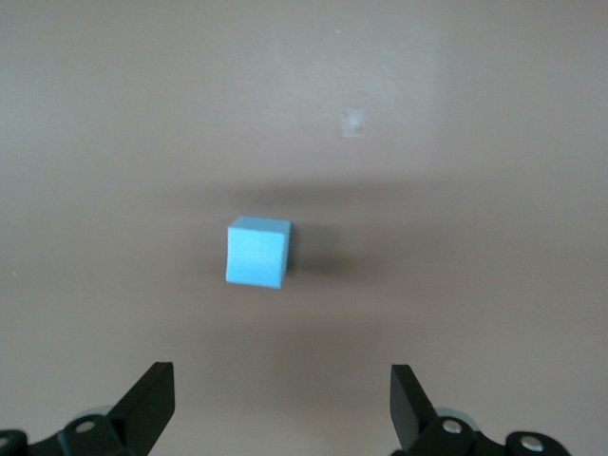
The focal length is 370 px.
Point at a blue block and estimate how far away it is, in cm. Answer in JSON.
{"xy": [258, 241], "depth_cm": 39.0}
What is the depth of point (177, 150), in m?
0.43
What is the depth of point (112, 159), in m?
0.44
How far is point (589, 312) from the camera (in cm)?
45.4
